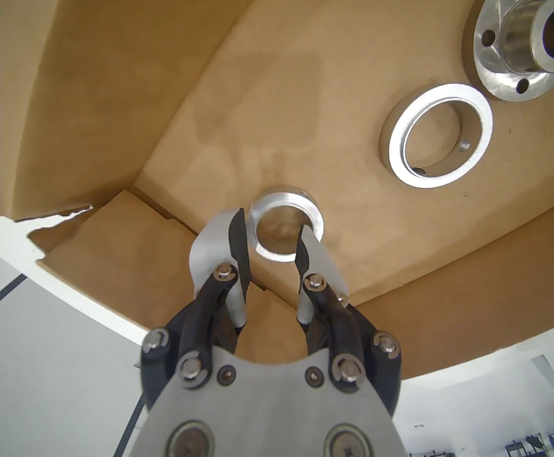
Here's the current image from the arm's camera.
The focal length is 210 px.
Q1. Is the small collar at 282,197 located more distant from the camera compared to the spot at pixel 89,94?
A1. Yep.

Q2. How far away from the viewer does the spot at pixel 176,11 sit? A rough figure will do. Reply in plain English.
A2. I'd estimate 7 cm.

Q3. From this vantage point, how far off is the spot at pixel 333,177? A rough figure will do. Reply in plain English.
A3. 12 cm from the camera.

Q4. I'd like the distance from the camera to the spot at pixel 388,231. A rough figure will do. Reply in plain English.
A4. 14 cm from the camera.

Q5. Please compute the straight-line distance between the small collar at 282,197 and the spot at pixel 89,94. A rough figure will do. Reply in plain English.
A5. That's roughly 10 cm.

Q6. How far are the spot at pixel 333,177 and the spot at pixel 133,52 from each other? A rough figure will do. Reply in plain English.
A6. Around 11 cm, point to point.

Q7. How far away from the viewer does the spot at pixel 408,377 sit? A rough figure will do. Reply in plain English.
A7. About 13 cm.

